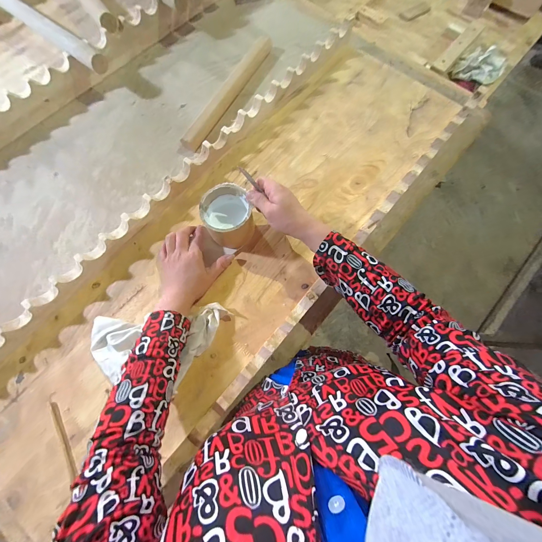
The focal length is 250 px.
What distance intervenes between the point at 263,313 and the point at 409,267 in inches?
52.69

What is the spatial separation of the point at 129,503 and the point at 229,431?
0.101 m

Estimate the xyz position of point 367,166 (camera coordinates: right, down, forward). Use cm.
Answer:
(19.7, -21.4, 50.9)

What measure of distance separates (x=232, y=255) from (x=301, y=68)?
0.441 meters

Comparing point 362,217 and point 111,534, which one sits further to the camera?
point 362,217

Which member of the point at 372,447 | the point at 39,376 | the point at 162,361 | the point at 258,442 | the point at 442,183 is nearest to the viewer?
the point at 372,447

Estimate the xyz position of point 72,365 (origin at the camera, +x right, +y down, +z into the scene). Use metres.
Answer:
(-0.334, 0.158, 0.417)

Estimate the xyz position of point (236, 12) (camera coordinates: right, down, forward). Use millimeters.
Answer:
(-92, -690, 664)

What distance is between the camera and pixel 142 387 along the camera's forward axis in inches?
12.13

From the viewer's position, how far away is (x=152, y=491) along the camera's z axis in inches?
9.60

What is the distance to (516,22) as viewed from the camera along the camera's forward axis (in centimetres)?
79.7

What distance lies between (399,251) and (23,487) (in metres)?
1.619

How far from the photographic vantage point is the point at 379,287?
344mm

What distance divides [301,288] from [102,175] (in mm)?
493

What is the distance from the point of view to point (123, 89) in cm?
59.6

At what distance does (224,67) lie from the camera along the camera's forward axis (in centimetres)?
62.3

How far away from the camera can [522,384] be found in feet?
0.695

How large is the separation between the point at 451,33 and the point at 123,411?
128.9 centimetres

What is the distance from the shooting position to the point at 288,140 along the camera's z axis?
531 millimetres

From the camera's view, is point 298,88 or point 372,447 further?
point 298,88

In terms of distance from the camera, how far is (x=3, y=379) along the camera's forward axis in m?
0.407

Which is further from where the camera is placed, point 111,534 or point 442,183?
point 442,183

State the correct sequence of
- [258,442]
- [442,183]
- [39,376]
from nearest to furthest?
[258,442]
[39,376]
[442,183]
